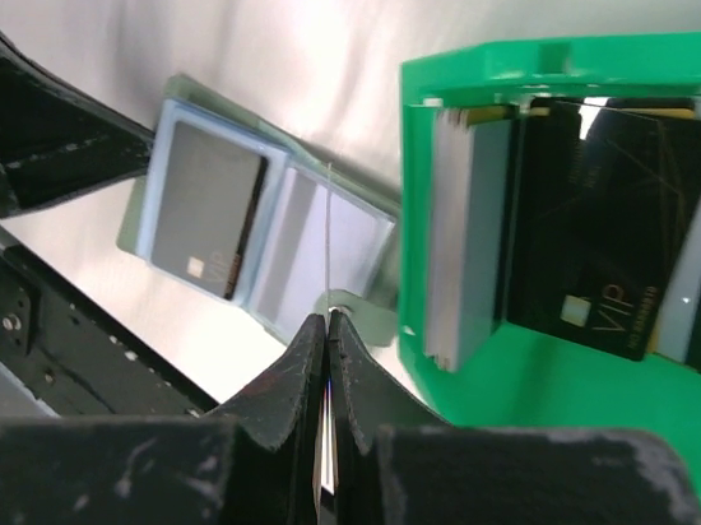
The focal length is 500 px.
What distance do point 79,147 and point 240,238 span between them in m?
0.088

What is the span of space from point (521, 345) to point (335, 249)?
9.8 cm

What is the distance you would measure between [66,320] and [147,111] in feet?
0.623

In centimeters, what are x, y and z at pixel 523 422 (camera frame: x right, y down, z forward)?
(5.8, 5.3, 16.8)

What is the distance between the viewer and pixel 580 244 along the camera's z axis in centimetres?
18.1

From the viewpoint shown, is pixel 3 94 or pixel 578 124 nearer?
pixel 578 124

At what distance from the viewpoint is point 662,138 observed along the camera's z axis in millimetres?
159

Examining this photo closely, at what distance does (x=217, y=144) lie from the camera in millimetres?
244

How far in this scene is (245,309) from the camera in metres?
0.279

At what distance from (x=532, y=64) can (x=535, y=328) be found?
0.116m

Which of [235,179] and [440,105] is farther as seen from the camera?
[235,179]

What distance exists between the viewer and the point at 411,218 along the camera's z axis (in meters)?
0.166

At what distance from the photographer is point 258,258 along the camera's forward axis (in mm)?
259

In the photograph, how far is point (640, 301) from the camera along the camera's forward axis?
0.175 m

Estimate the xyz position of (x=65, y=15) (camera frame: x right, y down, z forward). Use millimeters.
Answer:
(-168, -146, 286)

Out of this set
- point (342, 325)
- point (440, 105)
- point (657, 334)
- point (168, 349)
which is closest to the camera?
point (342, 325)

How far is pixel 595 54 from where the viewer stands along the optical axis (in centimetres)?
10.6

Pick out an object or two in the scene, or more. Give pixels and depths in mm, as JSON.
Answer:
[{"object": "credit cards", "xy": [608, 238], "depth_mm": 175}, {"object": "whitish card", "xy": [328, 238], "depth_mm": 245}]
